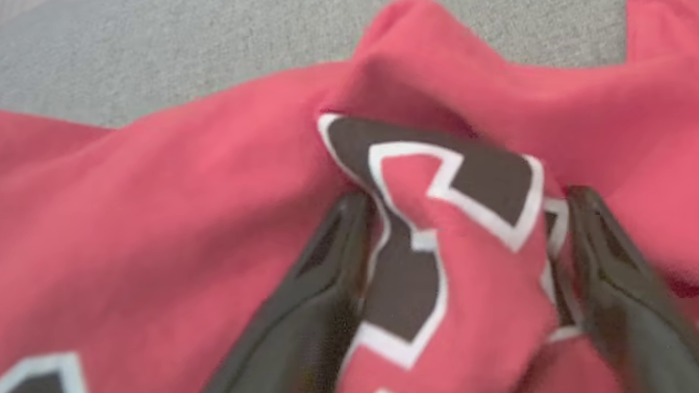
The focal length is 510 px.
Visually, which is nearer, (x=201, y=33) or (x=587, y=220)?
(x=587, y=220)

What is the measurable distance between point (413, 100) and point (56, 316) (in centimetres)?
7.2

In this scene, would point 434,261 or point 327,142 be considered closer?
point 434,261

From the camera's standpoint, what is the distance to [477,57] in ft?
0.331

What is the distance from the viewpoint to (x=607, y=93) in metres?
0.092

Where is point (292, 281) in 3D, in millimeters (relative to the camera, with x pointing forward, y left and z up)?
(84, 8, -13)

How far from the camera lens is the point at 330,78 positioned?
0.113 m

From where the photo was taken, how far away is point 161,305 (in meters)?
0.101

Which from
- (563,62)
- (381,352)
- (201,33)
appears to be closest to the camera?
(381,352)

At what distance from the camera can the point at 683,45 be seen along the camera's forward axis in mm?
116

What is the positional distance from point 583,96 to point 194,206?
0.078 metres

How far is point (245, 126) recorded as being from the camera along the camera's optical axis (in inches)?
4.43

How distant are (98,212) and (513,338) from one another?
79 mm

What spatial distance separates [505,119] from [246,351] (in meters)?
0.059

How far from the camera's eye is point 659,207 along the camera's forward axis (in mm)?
90

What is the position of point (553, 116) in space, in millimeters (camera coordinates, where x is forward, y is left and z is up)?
(93, -39, 16)

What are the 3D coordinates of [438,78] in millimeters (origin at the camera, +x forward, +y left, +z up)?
(95, -17, 22)

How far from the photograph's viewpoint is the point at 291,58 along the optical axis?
7.57 inches

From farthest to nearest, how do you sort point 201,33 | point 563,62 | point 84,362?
point 201,33 → point 563,62 → point 84,362

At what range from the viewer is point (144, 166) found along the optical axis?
110mm

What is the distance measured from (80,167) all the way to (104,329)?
0.037 meters

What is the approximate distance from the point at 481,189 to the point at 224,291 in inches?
2.03
